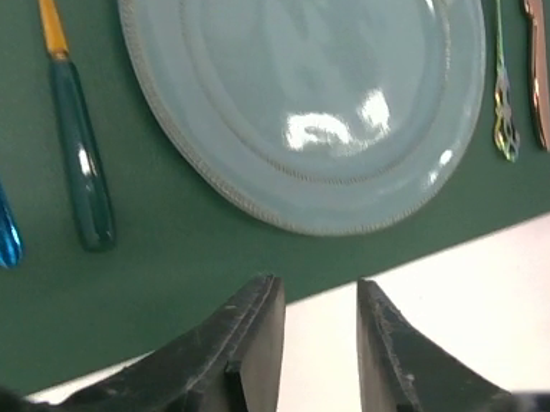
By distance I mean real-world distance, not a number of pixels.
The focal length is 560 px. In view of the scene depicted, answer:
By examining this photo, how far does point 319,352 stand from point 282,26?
0.177 m

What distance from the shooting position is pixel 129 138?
0.875ft

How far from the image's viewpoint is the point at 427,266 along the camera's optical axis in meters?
0.349

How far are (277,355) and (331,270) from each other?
0.597ft

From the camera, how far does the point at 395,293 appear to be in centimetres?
33.7

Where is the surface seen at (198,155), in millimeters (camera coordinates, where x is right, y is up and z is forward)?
(-34, 23, 262)

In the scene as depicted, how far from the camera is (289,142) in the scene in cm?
29.5

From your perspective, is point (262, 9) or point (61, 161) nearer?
point (61, 161)

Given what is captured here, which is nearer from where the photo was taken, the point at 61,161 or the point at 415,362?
the point at 415,362

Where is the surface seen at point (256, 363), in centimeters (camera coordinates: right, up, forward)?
(-0.3, -2.9, 10.2)

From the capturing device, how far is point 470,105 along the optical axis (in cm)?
34.1

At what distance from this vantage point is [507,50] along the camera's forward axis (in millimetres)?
385

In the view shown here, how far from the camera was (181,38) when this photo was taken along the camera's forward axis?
0.266m

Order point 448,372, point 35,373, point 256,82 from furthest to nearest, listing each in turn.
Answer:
point 256,82 → point 35,373 → point 448,372

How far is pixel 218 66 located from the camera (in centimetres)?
27.9

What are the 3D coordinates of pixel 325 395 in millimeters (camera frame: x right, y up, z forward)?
(28, -107, 313)

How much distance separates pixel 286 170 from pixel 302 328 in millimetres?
87

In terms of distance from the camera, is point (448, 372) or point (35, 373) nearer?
point (448, 372)

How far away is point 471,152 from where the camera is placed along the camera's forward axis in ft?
1.209

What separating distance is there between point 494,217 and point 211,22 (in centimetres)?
22.9

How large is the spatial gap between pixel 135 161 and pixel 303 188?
0.273ft

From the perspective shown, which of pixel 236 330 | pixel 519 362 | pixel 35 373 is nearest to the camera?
pixel 236 330

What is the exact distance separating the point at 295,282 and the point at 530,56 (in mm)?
247
